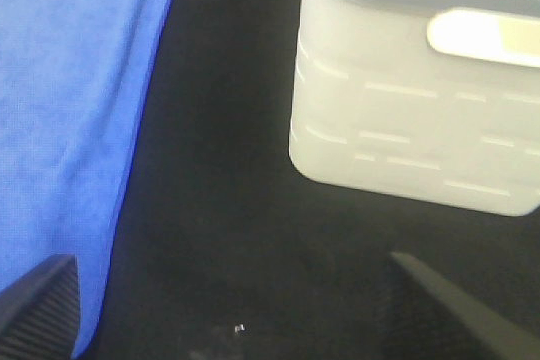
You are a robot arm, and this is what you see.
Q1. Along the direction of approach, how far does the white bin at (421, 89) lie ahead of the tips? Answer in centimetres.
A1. 22.6

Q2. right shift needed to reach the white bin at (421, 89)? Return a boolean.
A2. True

